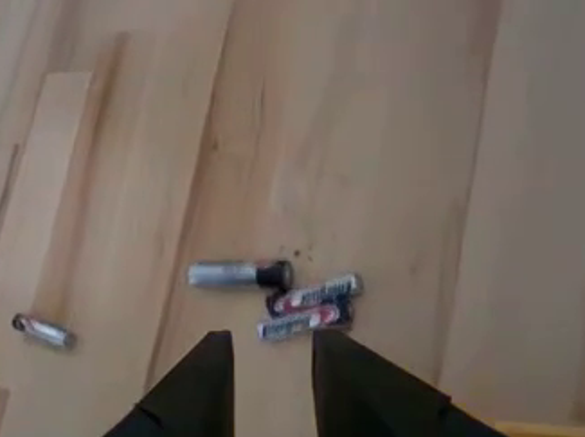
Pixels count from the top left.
Q1. In this photo, which way should my eyes move to go from the silvery battery at (297, 299) to the silver battery at (33, 326), left or right?
A1. Left

Q2. Scanning the image column by column from left to right, which do you reach first, the silver battery at (33, 326) or the silvery battery at (297, 299)?
A2. The silver battery

